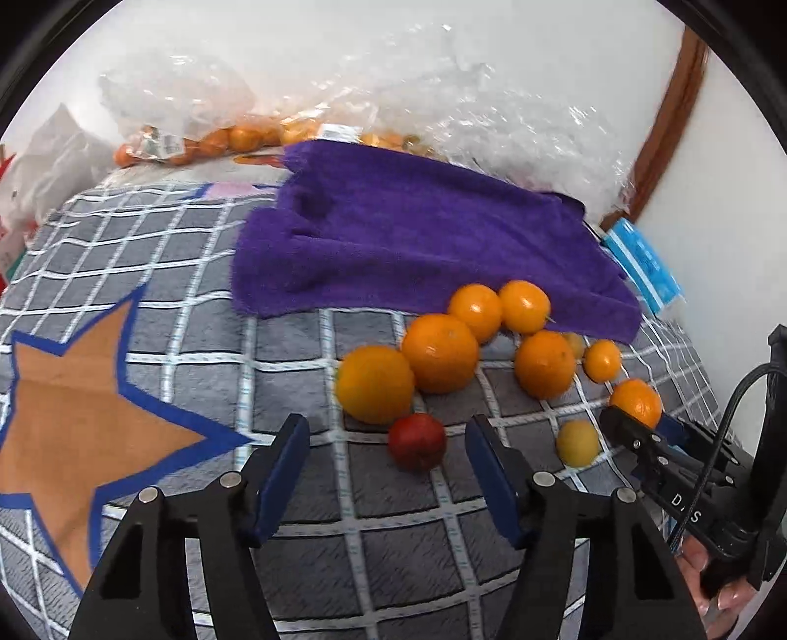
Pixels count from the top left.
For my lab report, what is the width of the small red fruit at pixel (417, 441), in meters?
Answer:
0.024m
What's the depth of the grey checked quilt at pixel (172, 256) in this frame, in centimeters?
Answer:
16.1cm
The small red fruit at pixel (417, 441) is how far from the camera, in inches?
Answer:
4.4in
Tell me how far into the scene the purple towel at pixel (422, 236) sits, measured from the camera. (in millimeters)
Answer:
236mm
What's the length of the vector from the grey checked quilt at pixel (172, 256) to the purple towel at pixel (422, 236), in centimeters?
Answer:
19.2cm
